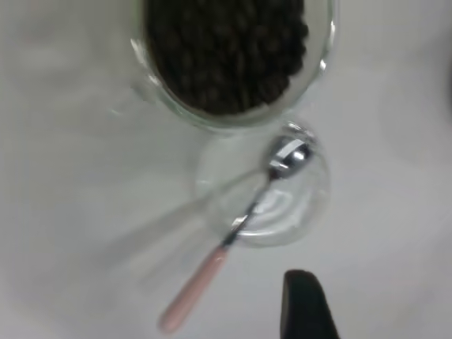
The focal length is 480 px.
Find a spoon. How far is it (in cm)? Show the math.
Position in the image: (291, 153)
Edge pixels: (160, 320), (300, 139)
Span in the image = sqrt((300 - 160)**2 + (320 - 139)**2) = 229 px
True span ~ 16.0 cm
Depth = focal length * true span / span in the image = 480 * 16.0 / 229 = 33.5 cm
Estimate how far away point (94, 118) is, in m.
0.285
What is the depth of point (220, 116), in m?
0.232
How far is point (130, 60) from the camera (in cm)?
27.8
